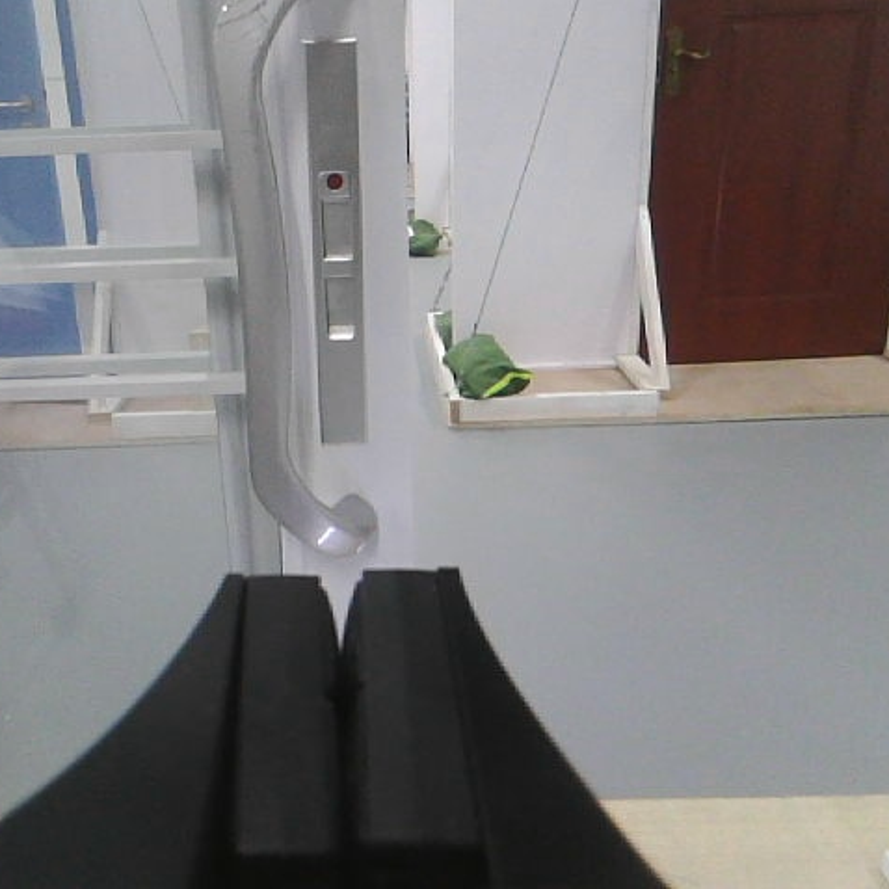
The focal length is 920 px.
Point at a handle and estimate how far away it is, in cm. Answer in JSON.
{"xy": [261, 278], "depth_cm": 43.9}
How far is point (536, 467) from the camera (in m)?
2.518
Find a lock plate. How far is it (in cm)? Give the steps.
Location: (341, 237)
Edges: (330, 38), (344, 443)
Size in pixels = √((344 - 330)² + (443 - 38)²) = 405 px
True size ≈ 21.4 cm
Distance = focal length · true size / size in pixels = 920 · 21.4 / 405 = 48.6 cm
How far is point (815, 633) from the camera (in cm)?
172.7
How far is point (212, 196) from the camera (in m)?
0.480
